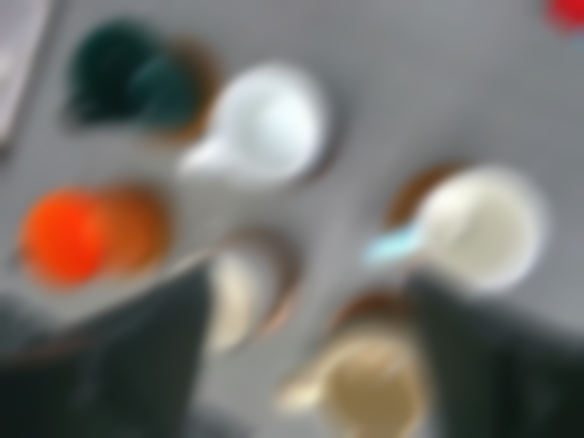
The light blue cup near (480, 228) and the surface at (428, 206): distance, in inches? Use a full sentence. The distance from the light blue cup near (480, 228) to the surface at (428, 206) is 1.7 inches.
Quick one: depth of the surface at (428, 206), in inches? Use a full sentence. The surface at (428, 206) appears at a camera distance of 10.5 inches.
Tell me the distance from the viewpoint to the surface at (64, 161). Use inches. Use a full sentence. The surface at (64, 161) sits 18.4 inches from the camera.
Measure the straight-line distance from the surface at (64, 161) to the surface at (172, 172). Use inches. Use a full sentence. The estimated distance from the surface at (172, 172) to the surface at (64, 161) is 5.3 inches.
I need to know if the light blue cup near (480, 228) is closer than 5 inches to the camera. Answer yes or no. no
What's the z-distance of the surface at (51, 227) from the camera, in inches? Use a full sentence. The distance between the camera and the surface at (51, 227) comes out to 15.5 inches.
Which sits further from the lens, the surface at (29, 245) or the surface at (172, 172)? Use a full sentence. Of the surface at (172, 172) and the surface at (29, 245), the more remote from the camera is the surface at (172, 172).
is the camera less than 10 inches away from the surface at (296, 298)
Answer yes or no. no
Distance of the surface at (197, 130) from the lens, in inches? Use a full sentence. In this image, the depth of the surface at (197, 130) is roughly 16.4 inches.
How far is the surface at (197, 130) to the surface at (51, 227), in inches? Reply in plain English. Straight-line distance, the surface at (197, 130) to the surface at (51, 227): 6.6 inches.
